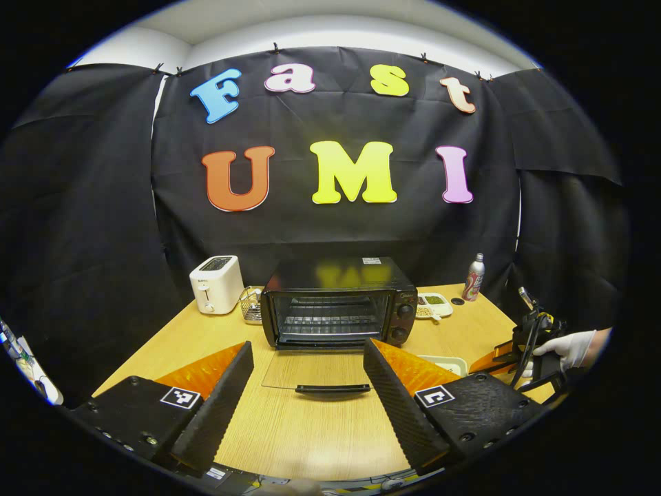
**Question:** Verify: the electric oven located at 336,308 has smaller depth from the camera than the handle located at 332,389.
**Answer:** no

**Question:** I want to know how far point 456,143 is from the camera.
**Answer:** 73.2 cm

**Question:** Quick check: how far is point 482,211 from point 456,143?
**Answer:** 34.9 cm

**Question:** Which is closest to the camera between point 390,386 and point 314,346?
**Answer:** point 390,386

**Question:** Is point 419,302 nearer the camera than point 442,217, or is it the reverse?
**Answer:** point 419,302

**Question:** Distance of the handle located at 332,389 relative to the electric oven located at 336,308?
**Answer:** 27.6 cm

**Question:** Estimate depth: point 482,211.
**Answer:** 79.6 cm

